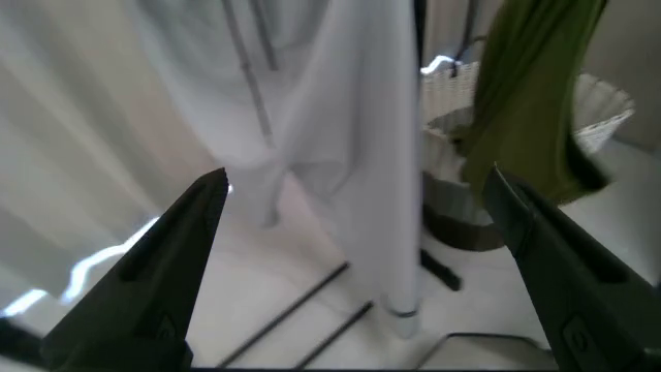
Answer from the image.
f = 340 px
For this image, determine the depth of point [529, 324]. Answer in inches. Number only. 34.1
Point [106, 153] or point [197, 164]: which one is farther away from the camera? point [197, 164]
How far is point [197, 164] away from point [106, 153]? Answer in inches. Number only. 11.7
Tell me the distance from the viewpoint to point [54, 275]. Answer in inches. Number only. 41.9
